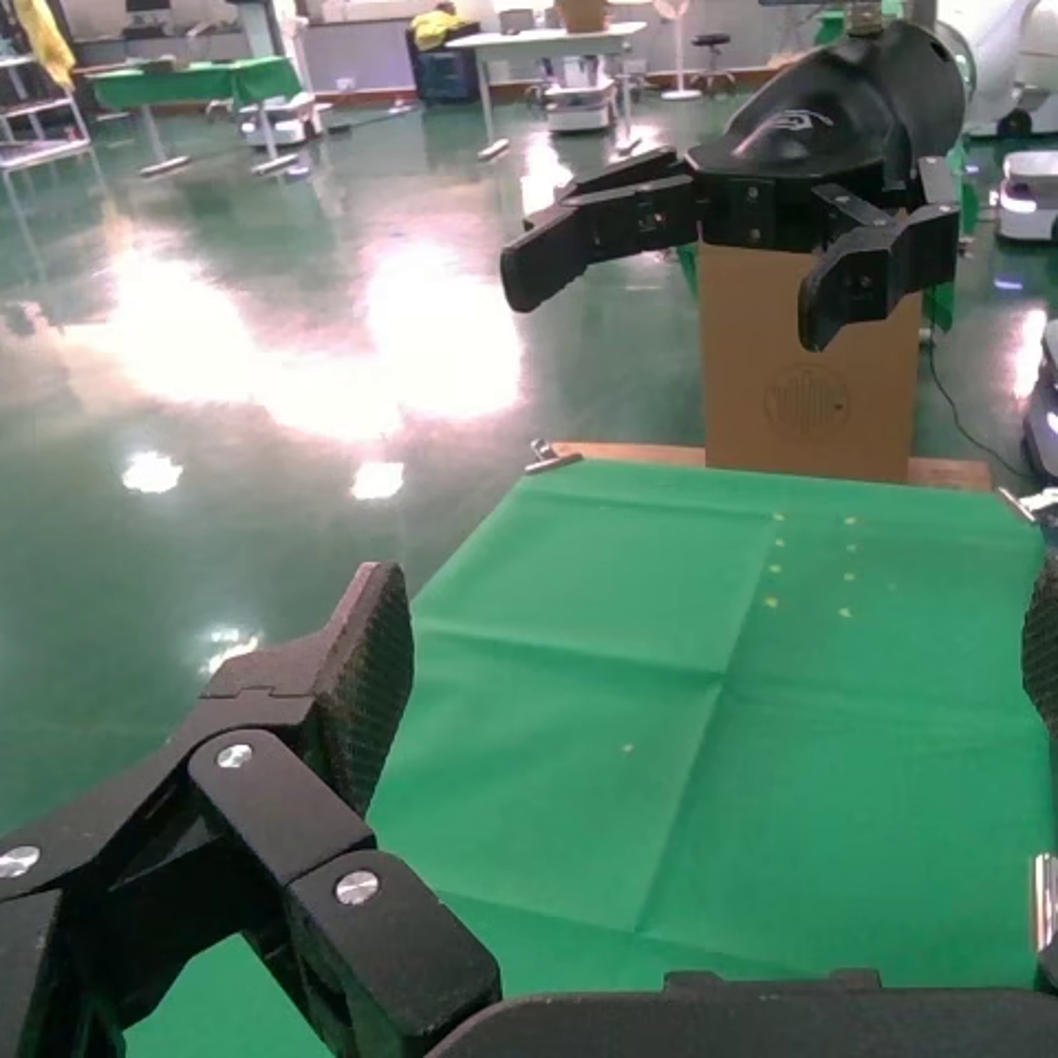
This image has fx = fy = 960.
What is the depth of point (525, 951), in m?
0.644
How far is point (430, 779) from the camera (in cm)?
77.6
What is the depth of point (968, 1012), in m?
0.072
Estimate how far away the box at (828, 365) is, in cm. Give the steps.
True span ~ 45.3 cm
Edges: (701, 354), (916, 374)
Apparent span = sqrt((916 - 701)**2 + (374 - 354)**2) = 216 px
Depth = focal length * true span / apparent span = 960 * 45.3 / 216 = 201.3 cm
